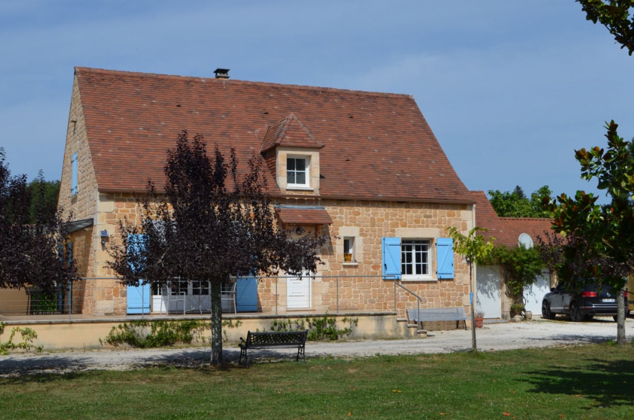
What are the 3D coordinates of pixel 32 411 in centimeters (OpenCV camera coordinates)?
(-369, 262, 1049)

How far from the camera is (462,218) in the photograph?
81.4 ft

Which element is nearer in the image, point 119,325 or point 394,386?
point 394,386

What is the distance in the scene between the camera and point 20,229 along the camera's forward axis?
13.5 metres

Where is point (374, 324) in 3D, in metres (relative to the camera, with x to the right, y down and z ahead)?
(1.54, 3.03, 21.26)

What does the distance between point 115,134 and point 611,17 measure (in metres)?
15.3

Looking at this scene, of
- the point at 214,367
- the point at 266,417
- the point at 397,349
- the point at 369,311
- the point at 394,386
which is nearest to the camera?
the point at 266,417

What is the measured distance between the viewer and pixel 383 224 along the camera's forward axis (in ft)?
78.2

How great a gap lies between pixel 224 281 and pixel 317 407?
500 centimetres

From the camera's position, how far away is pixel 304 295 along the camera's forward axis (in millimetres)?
23127

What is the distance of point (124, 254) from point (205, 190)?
1885 mm

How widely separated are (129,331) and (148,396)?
7.51 meters

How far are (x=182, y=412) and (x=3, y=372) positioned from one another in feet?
20.1

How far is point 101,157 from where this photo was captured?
2169 centimetres

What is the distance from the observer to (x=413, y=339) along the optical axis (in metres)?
21.1

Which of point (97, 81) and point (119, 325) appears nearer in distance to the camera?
point (119, 325)

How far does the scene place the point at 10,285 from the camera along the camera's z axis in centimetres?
1348

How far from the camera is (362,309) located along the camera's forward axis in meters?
23.1

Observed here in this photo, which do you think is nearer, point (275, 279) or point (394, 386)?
point (394, 386)

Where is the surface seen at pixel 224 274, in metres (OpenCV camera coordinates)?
(-1.68, 1.16, 14.52)

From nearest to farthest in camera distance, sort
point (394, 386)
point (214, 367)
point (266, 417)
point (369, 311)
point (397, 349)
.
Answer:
point (266, 417), point (394, 386), point (214, 367), point (397, 349), point (369, 311)

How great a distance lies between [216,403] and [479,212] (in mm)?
21573

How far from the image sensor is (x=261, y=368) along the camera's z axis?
15.2 m
